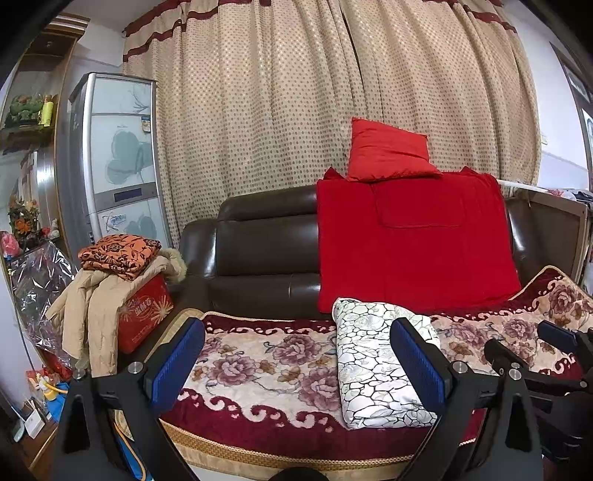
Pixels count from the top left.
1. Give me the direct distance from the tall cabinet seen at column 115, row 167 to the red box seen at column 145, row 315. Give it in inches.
Around 30.0 inches.
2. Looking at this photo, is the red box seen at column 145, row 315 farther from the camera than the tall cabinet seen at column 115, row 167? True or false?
False.
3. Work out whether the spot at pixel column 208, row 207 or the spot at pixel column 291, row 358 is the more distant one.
The spot at pixel column 208, row 207.
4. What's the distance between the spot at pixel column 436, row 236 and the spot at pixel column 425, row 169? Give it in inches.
Around 11.3 inches.
